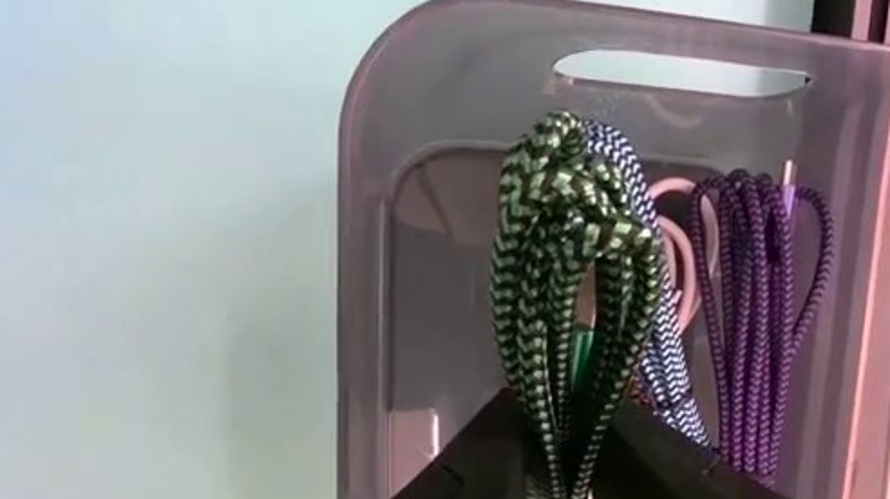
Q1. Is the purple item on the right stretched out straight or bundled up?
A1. Bundled up in loops

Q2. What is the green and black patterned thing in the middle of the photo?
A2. It is a looped bundle of braided cord.

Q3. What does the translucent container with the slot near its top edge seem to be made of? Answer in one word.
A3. Plastic

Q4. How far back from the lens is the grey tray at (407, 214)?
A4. 171 mm

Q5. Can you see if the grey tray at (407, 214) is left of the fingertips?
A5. Yes

